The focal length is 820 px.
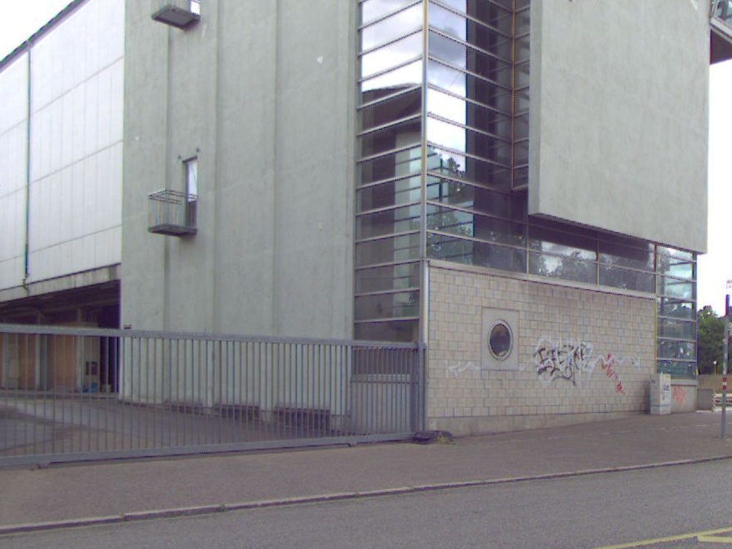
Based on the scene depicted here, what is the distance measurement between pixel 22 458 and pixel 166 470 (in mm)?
2577

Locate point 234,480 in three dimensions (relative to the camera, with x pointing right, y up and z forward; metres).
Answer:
(-1.72, -2.59, 10.72)

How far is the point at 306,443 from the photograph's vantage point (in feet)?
49.5

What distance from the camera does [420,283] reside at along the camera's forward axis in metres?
17.7

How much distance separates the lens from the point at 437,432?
54.2 ft

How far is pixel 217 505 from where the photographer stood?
360 inches

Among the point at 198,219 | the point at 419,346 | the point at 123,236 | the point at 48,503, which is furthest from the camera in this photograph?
the point at 123,236

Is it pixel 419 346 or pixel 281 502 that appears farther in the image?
pixel 419 346

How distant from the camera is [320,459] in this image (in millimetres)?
12742

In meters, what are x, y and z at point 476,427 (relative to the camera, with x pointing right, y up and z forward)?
(2.52, -3.32, 18.29)

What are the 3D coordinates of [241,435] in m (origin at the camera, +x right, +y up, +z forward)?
(-2.47, -3.11, 16.48)

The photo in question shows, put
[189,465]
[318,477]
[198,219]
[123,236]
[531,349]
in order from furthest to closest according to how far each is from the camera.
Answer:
[123,236] → [198,219] → [531,349] → [189,465] → [318,477]

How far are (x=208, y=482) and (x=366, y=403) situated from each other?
831 cm

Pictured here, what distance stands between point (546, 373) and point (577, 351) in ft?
4.58

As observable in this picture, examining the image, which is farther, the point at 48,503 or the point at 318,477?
the point at 318,477

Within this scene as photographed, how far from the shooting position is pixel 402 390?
17.6m

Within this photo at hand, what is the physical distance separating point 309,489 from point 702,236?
1782 centimetres

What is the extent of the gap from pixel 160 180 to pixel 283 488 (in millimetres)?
18104

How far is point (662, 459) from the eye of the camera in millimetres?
13075

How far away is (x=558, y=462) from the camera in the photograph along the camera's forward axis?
12543 mm

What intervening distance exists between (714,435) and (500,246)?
6613mm

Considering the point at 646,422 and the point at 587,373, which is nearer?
the point at 646,422

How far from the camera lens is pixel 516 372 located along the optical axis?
19465mm
